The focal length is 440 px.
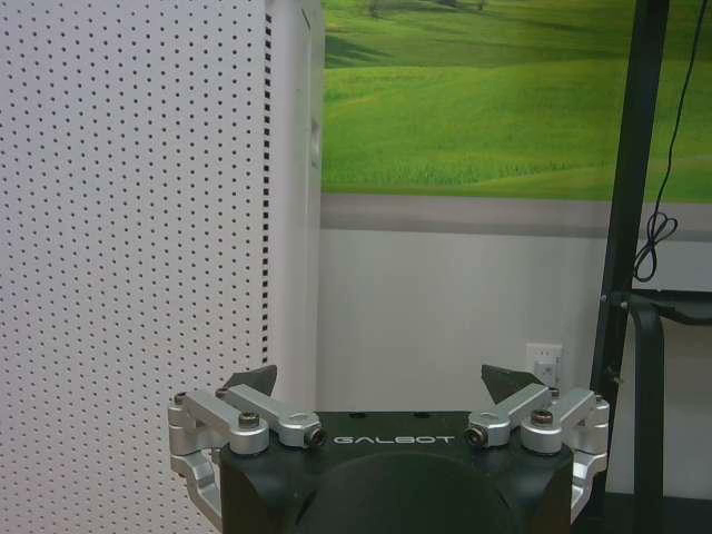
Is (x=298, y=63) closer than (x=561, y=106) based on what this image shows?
Yes

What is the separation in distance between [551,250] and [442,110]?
0.415 metres

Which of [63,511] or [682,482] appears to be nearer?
[63,511]

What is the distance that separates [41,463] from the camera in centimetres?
61.2

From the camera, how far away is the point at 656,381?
0.774 metres

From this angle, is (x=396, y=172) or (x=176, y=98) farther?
(x=396, y=172)

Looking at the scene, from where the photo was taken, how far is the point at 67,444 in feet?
1.979

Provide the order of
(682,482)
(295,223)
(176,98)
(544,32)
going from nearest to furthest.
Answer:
(176,98) < (295,223) < (544,32) < (682,482)

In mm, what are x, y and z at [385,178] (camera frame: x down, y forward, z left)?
(-227, 1037, -67)

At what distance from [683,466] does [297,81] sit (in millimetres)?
1255

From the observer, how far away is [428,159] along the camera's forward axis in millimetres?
1020

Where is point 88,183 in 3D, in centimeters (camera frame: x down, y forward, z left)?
(-11.4, 54.3, 33.6)

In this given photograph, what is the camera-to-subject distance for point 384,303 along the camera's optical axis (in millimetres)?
1084

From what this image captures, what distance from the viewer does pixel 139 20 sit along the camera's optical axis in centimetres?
50.7

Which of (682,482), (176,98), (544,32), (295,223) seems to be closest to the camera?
(176,98)

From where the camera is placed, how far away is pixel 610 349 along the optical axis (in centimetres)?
90.2

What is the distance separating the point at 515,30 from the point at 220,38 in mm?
735

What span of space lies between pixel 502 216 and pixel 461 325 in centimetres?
28.0

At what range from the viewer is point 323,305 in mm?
1100

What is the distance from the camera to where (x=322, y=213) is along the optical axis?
3.495 ft

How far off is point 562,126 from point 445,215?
0.325 metres

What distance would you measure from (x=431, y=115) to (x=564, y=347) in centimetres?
64.2

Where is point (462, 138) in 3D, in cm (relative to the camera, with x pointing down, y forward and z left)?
(-31.3, 100.5, -24.3)
